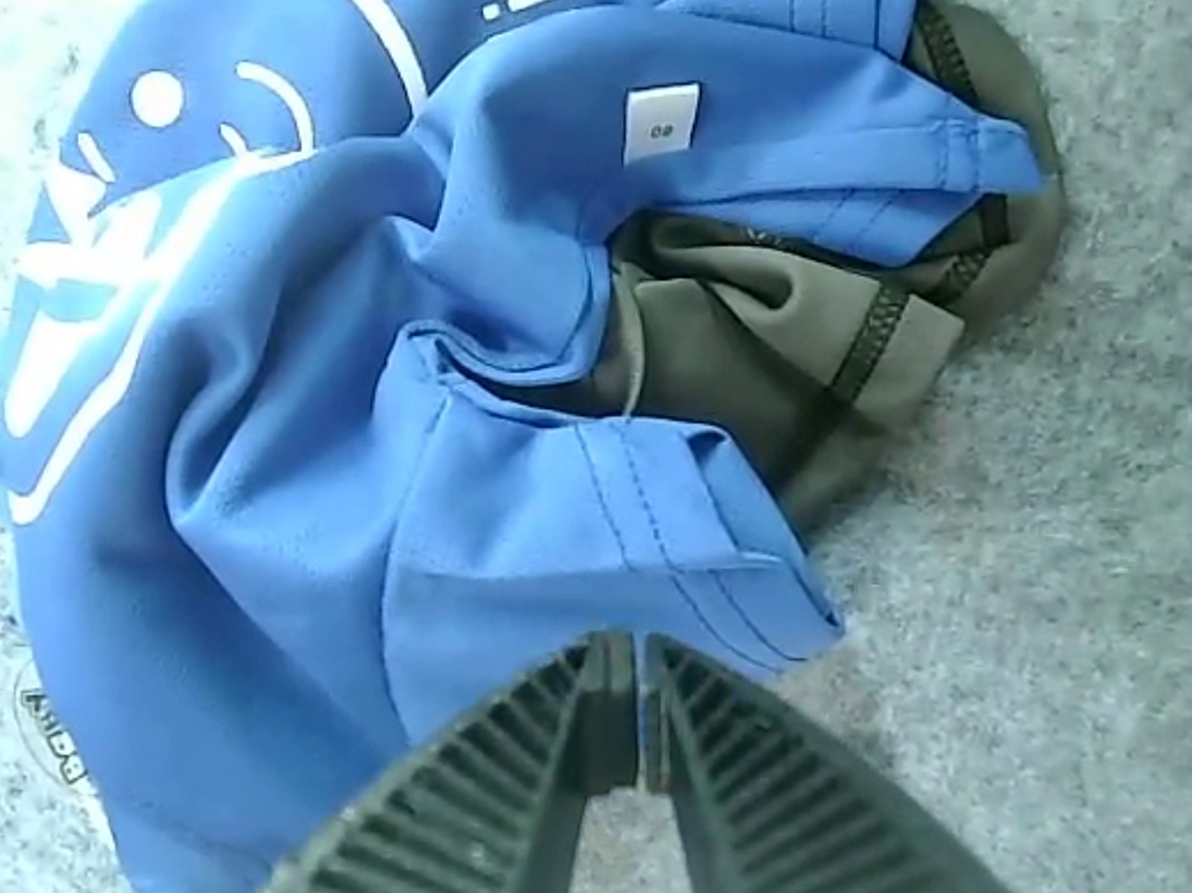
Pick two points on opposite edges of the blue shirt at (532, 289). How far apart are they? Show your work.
Physical size: about 19.2 cm
Edges: (9, 521), (958, 101)
Apparent size = sqrt((958 - 9)^2 + (521 - 101)^2) = 1038 px
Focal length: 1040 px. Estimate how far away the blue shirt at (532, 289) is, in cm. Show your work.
Depth = focal length * physical size / apparent size = 1040 * 19.2 / 1038 = 19.2 cm
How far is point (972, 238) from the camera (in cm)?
21.0
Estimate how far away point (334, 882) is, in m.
0.09
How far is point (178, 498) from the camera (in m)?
0.17
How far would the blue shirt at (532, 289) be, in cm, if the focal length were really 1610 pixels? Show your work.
Depth = focal length * physical size / apparent size = 1610 * 19.2 / 1038 = 29.8 cm
